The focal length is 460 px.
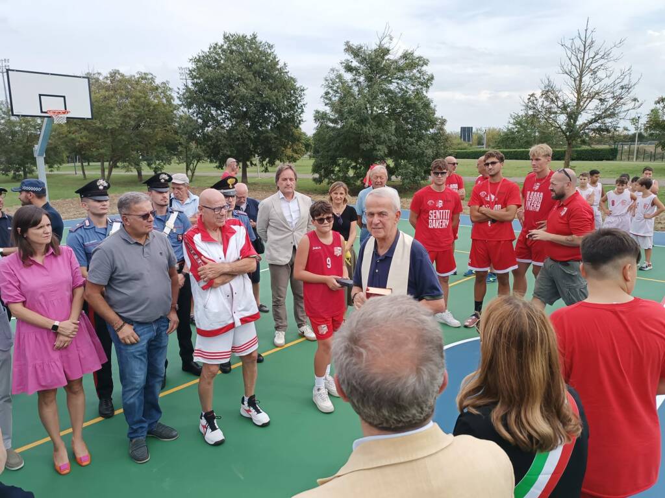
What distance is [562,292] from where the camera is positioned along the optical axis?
4.79 meters

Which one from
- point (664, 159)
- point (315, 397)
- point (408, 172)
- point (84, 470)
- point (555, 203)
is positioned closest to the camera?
point (84, 470)

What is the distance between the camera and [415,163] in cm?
2377

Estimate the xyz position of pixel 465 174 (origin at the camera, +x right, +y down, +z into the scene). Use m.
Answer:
(10.13, -5.64, 35.09)

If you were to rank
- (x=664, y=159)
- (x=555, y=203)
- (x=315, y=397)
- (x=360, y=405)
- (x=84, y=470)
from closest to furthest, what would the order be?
(x=360, y=405), (x=84, y=470), (x=315, y=397), (x=555, y=203), (x=664, y=159)

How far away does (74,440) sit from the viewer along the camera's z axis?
3.56 meters

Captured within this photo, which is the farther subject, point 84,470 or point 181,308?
point 181,308

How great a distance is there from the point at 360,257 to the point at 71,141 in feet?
95.2

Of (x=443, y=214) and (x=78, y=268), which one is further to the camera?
(x=443, y=214)

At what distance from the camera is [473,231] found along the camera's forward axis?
6.27 metres

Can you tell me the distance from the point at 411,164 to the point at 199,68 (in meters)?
12.4

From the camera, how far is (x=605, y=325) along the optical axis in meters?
2.12

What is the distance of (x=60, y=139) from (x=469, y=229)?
24959mm

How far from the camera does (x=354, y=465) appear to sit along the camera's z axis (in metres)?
1.10

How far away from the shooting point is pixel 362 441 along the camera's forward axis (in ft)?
3.77

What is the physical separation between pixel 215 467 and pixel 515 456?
261 centimetres

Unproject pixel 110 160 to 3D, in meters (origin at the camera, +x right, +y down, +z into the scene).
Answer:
(-13.70, -5.46, 28.48)

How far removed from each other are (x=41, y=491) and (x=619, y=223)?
10117mm

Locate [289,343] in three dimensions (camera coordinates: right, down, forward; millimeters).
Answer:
(-538, 1195, 5852)

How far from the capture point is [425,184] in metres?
25.0

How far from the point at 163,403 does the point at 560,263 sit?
13.8ft

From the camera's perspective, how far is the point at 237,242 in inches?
150

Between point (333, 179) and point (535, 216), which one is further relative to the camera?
point (333, 179)
